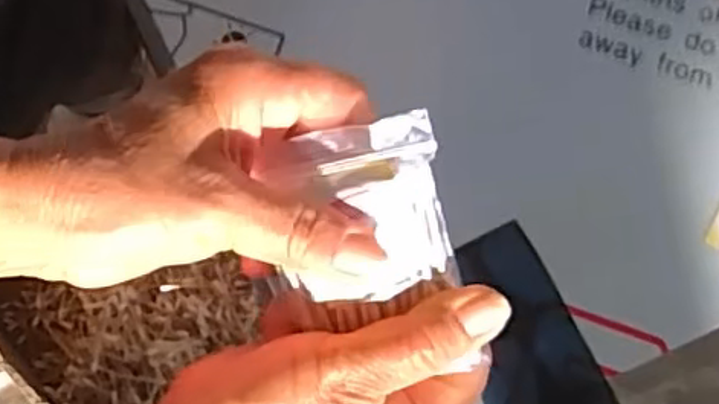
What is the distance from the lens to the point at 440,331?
0.28 metres

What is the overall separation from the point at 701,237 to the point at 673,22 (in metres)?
0.12

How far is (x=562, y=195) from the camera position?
0.48 m

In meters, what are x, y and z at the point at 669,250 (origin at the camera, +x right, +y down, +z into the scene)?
(0.154, 0.026, 0.477)

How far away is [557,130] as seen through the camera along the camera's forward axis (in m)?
0.49

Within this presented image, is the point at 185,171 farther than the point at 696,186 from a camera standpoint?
No

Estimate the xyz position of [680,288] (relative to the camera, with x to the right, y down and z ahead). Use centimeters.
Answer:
(15.8, 4.5, 47.3)

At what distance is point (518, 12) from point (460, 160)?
9.0cm

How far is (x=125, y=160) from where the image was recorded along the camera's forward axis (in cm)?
24.9

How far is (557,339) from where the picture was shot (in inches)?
18.02

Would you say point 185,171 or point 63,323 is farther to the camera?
point 63,323

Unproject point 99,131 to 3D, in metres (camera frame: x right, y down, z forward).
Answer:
(-0.077, -0.021, 0.255)

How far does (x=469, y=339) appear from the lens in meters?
0.29

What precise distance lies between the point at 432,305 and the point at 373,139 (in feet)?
0.18

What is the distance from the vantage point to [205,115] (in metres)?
0.26

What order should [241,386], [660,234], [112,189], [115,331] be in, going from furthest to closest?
1. [115,331]
2. [660,234]
3. [241,386]
4. [112,189]

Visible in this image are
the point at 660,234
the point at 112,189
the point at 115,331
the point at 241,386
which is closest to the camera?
the point at 112,189

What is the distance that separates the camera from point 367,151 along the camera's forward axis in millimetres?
280

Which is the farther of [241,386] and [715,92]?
[715,92]

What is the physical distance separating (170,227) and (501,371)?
24.6 centimetres

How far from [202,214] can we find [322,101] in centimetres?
5.9

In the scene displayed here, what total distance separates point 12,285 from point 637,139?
1.969 feet

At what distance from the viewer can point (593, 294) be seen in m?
0.47
